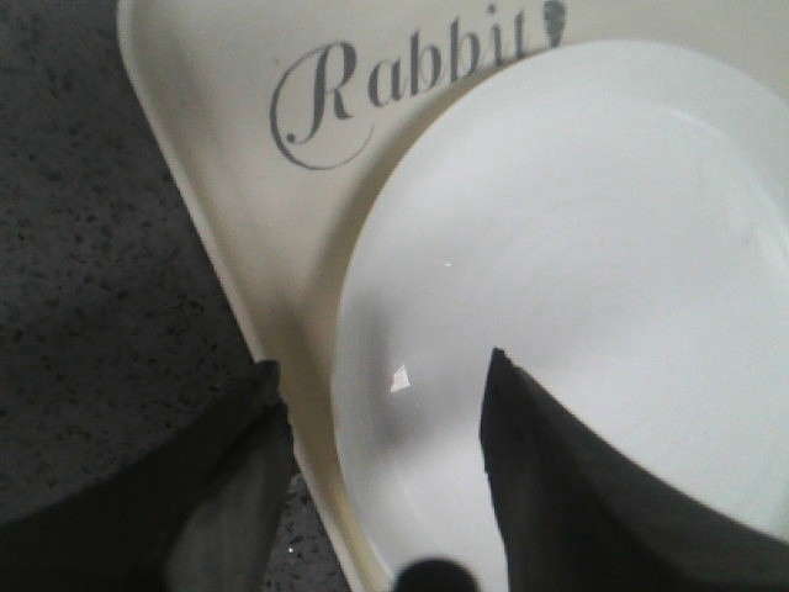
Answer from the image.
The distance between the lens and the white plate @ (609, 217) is 7 in.
